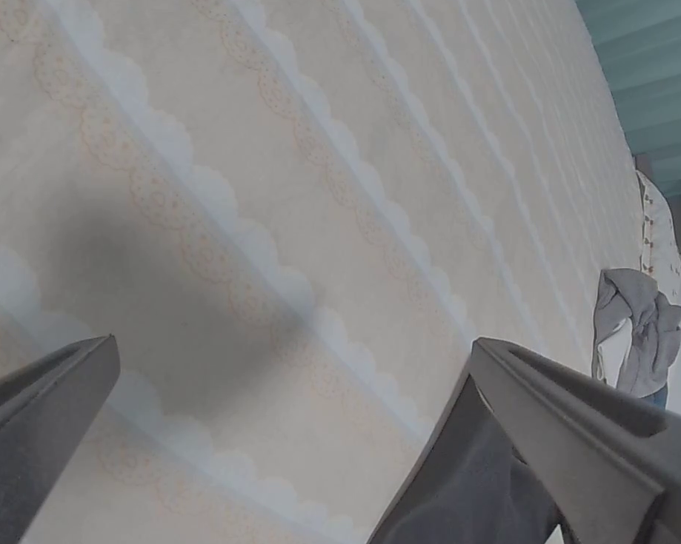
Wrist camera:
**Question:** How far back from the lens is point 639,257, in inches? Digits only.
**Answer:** 40.9

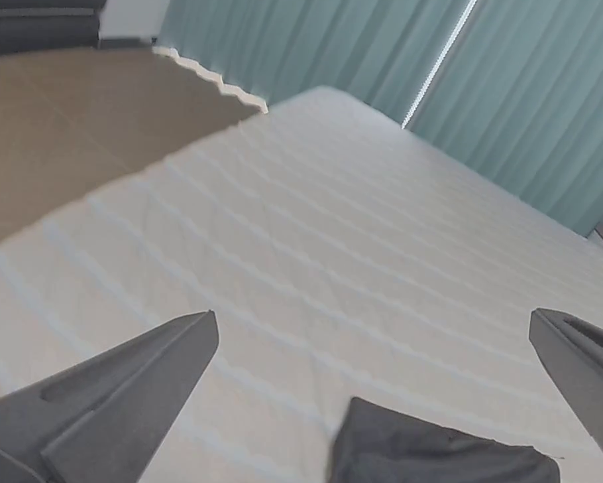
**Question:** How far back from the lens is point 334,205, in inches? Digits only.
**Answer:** 28.3

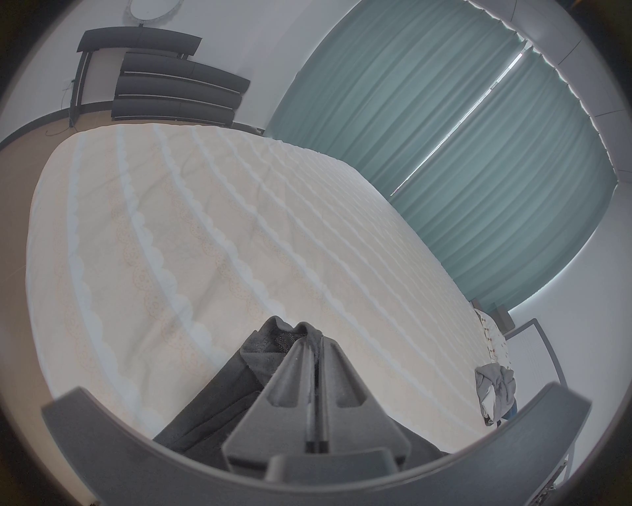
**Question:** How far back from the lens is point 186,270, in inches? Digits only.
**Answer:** 5.6

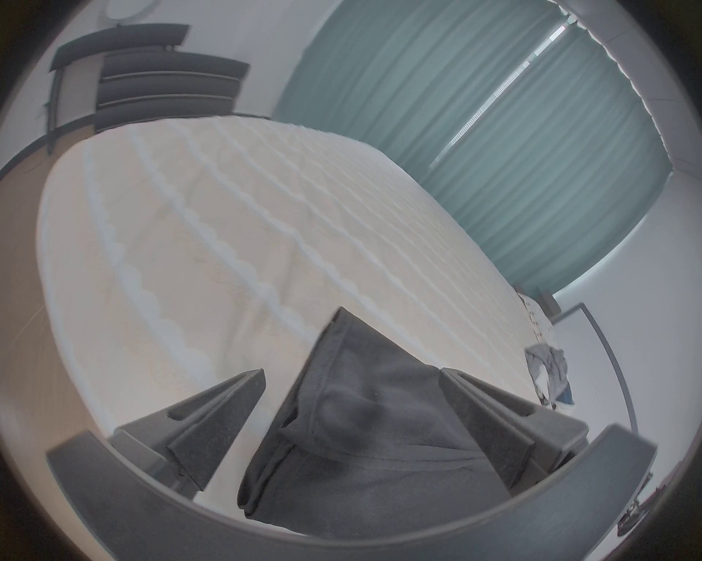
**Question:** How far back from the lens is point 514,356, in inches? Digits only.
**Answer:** 17.1

